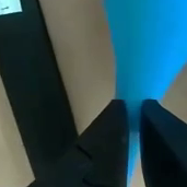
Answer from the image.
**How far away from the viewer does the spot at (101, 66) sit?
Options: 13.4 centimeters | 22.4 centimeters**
13.4 centimeters

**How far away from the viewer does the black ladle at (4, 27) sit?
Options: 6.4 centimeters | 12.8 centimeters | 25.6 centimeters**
12.8 centimeters

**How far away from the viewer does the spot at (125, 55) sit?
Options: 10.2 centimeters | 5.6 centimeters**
10.2 centimeters

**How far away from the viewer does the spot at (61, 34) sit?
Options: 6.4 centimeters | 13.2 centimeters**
13.2 centimeters

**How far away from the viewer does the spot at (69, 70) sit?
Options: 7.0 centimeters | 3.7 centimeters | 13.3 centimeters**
13.3 centimeters

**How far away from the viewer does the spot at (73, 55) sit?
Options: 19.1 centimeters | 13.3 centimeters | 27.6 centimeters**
13.3 centimeters

